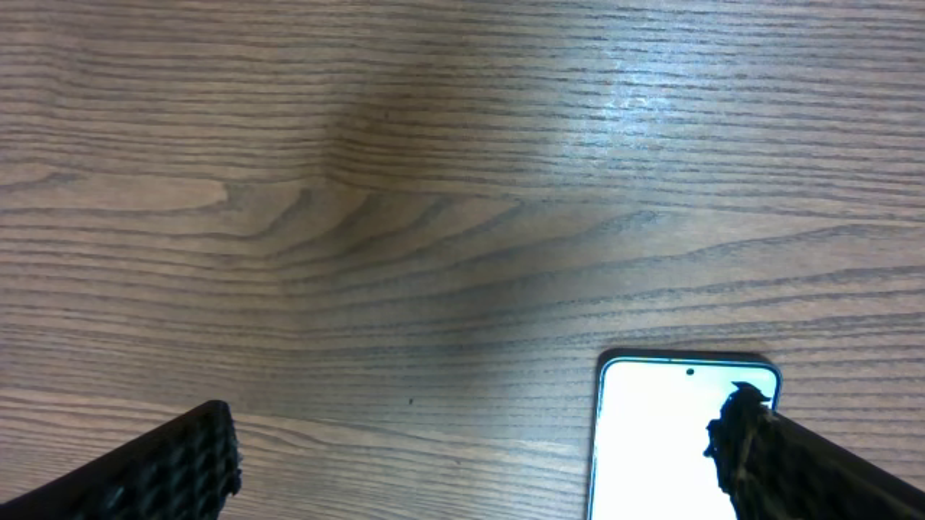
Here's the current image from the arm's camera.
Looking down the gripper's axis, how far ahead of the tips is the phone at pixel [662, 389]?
Roughly 9.4 centimetres.
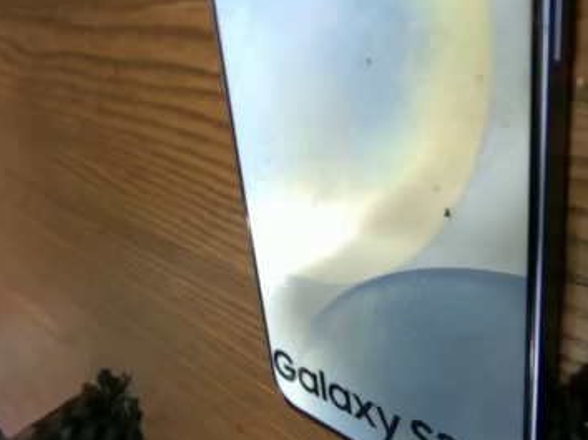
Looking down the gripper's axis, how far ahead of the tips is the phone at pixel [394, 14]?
Roughly 2.1 centimetres.
